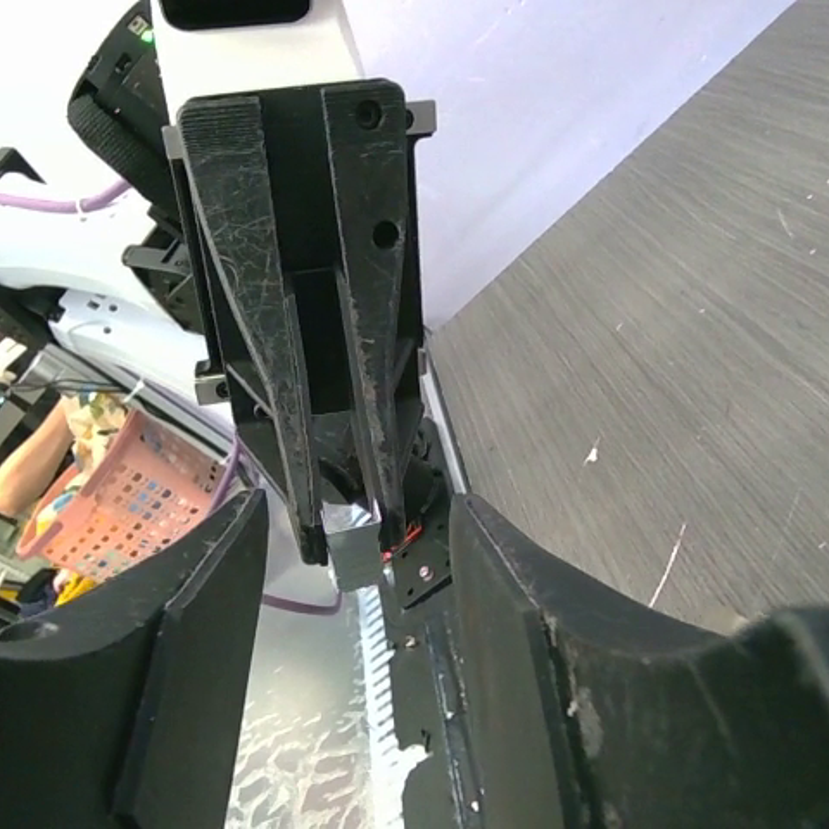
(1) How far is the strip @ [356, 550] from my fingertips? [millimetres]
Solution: 14
